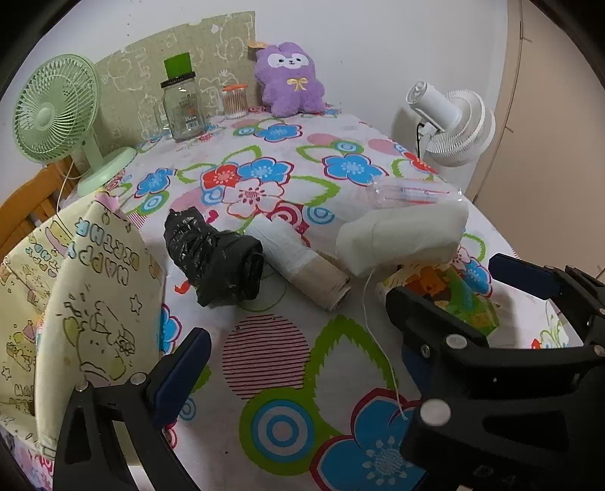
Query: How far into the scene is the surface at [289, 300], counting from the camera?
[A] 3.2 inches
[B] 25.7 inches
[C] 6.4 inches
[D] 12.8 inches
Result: [C] 6.4 inches
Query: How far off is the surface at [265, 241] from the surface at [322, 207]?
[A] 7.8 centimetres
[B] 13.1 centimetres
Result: [A] 7.8 centimetres
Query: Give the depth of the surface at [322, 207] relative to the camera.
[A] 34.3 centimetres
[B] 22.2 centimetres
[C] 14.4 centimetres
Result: [B] 22.2 centimetres
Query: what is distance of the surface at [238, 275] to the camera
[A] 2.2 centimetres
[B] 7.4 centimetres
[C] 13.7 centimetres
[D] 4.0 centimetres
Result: [C] 13.7 centimetres
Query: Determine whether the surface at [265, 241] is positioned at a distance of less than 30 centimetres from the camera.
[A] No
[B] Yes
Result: [B] Yes
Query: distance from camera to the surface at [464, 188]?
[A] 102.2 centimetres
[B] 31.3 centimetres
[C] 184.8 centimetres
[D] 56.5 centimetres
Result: [A] 102.2 centimetres
